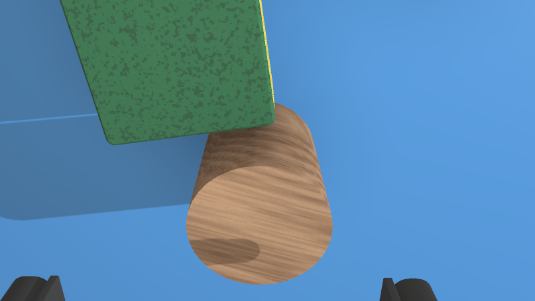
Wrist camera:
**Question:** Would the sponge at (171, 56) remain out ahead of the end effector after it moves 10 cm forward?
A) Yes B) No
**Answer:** B)

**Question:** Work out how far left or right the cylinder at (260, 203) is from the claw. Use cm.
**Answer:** 1.1 cm to the right

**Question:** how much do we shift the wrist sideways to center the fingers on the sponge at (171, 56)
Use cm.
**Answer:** 1.8 cm to the left

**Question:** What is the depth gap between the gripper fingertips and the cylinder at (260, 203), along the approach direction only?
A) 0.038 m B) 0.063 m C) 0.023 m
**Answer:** C)

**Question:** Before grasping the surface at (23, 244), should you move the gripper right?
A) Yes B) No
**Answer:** B)

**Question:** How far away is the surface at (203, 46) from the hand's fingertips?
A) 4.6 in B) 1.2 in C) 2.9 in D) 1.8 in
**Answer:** C)

